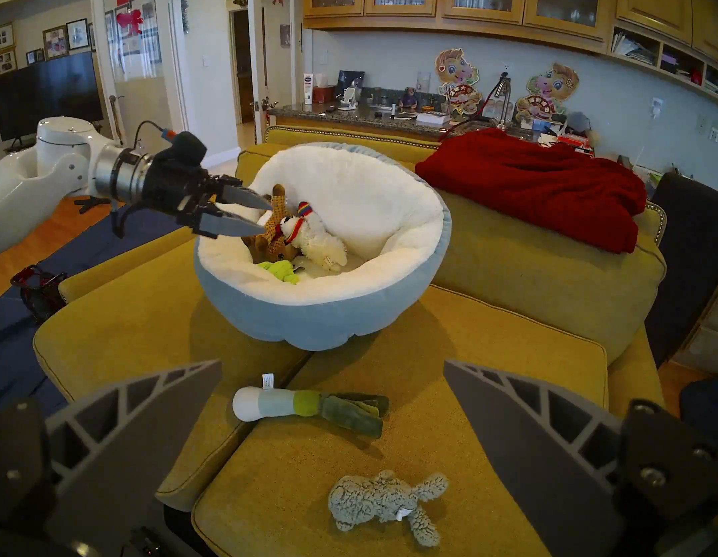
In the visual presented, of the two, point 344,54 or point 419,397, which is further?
point 344,54

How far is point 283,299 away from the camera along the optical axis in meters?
0.470

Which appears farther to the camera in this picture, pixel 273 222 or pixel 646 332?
pixel 646 332

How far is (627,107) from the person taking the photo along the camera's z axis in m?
1.571

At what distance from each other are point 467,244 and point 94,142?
2.540 feet

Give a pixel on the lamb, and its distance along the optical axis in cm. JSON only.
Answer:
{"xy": [318, 239], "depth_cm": 66.4}

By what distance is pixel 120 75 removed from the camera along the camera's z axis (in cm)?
278.6

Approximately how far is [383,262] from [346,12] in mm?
1919

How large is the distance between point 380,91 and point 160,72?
2418 mm

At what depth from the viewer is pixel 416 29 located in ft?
5.730

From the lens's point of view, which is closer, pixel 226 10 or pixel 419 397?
pixel 419 397

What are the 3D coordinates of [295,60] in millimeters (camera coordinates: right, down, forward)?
(-439, -1570, 2167)

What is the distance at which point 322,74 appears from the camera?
209.0 cm

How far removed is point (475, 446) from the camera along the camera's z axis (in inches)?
19.15

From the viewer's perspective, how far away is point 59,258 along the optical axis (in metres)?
1.961

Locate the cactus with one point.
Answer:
(280, 271)

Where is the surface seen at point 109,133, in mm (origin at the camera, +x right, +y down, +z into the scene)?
(-2960, -1744, 3302)

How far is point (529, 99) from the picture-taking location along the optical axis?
5.917 feet

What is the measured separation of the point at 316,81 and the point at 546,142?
4.790 feet

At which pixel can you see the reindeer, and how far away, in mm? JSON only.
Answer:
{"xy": [275, 231], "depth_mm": 685}
